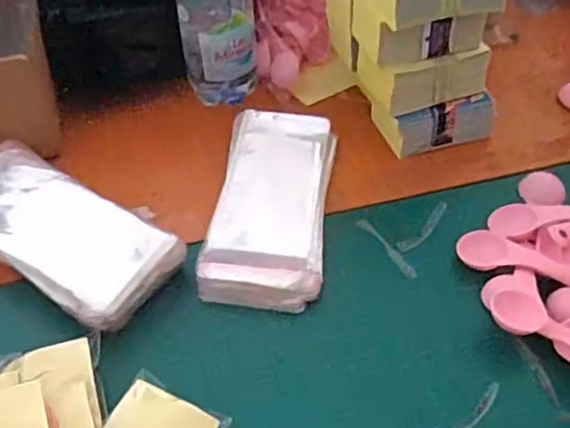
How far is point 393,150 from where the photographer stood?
57.8 cm

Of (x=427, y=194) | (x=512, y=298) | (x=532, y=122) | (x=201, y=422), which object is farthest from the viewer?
(x=532, y=122)

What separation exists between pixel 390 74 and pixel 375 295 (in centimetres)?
17.9

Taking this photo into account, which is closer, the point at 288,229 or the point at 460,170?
the point at 288,229

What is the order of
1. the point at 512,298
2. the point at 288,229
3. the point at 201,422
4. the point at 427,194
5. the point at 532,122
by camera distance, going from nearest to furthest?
1. the point at 201,422
2. the point at 512,298
3. the point at 288,229
4. the point at 427,194
5. the point at 532,122

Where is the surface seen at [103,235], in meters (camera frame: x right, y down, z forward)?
(-0.130, 0.015, 0.468)

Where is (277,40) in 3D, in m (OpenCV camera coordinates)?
(-0.008, -0.167, 0.635)

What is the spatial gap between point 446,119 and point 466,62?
0.051m

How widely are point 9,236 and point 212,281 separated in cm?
14.9

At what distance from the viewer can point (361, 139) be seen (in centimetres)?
59.2

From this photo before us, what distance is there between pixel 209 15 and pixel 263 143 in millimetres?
120

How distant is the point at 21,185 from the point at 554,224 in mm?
403

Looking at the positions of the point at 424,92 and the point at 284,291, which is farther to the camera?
the point at 424,92

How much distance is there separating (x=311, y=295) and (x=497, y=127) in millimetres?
268

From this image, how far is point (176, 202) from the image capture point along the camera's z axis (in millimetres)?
618

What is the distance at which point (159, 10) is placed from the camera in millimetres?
586

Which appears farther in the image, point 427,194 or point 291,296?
point 427,194

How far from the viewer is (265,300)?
1.540 feet

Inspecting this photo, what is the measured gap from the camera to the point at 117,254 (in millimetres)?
455

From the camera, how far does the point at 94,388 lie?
0.402 meters

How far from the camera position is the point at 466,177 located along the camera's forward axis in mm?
575

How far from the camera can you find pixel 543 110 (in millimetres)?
630

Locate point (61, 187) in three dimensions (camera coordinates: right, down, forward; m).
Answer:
(-0.169, -0.020, 0.496)
